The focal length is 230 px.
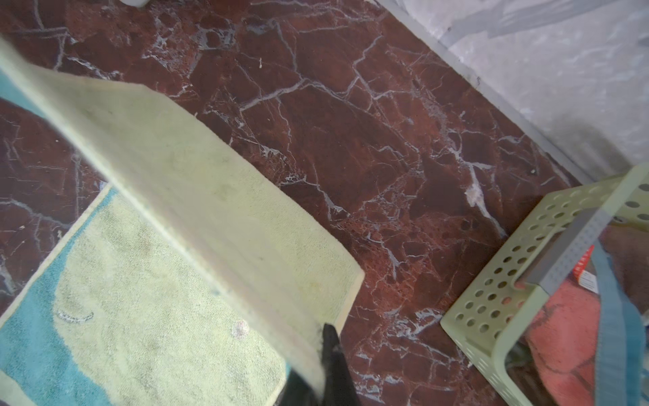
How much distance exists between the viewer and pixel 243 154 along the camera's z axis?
24.6cm

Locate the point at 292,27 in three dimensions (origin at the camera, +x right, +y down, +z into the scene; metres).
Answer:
(-0.028, -0.195, 0.269)

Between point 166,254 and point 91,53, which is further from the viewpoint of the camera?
point 91,53

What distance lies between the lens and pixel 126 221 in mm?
225

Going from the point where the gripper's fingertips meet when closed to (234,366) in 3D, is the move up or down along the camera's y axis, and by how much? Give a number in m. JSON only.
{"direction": "down", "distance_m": 0.092}

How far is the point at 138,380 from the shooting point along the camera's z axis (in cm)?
20.7

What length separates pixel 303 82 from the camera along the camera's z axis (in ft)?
0.86

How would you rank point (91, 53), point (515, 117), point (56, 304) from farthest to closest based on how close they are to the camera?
point (515, 117)
point (91, 53)
point (56, 304)

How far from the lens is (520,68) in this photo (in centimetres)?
26.6

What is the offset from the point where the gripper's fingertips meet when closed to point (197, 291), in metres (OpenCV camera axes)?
(-0.113, 0.027, 0.126)

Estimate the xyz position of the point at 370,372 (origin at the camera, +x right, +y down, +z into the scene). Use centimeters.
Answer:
(5.4, 15.6, 22.7)

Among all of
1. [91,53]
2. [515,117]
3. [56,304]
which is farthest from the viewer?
[515,117]

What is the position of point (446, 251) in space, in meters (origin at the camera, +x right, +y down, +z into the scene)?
(0.142, 0.048, 0.249)

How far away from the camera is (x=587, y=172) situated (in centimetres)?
28.4

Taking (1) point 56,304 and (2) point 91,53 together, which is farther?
(2) point 91,53

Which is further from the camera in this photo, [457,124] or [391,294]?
[457,124]

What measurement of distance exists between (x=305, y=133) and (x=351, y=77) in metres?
0.09

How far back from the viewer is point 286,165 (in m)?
0.25

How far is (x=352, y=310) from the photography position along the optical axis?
0.23 metres

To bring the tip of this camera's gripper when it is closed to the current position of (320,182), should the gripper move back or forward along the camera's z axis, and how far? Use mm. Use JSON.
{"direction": "forward", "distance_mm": 154}

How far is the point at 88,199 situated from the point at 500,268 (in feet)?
1.36

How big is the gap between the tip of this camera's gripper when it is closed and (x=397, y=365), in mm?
188

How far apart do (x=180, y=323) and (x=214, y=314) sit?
1.22 inches

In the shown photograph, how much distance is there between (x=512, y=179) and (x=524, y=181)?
0.01 m

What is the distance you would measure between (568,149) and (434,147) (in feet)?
0.61

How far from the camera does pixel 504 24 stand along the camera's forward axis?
0.25 m
